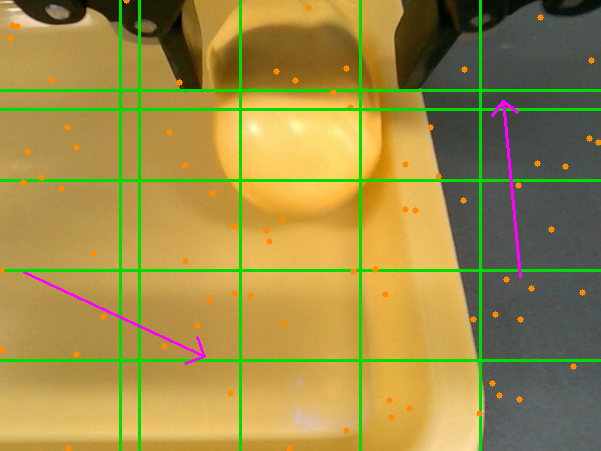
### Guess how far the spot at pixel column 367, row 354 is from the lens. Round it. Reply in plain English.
About 15 cm from the camera.

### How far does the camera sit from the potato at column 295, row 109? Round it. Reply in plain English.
Close to 14 cm.

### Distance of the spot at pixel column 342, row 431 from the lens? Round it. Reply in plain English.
It's 14 cm away.

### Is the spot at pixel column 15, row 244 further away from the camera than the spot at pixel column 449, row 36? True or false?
true

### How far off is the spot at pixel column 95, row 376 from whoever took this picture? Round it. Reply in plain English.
Estimated at 15 cm.

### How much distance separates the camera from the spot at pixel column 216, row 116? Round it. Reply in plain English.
The spot at pixel column 216, row 116 sits about 15 cm away.

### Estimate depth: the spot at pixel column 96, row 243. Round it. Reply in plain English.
17 cm from the camera.

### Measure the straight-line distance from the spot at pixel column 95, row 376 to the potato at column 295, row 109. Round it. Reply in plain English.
About 11 cm apart.

